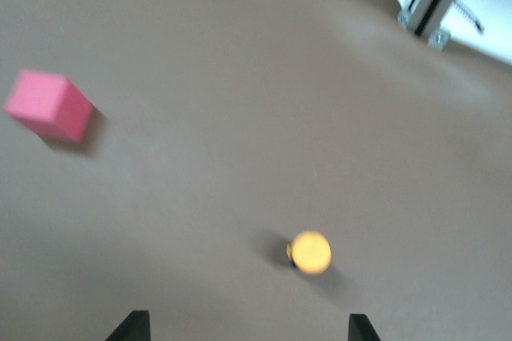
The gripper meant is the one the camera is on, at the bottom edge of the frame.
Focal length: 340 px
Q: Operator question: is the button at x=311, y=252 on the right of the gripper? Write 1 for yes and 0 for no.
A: 1
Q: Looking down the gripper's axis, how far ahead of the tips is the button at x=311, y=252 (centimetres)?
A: 17.4 centimetres
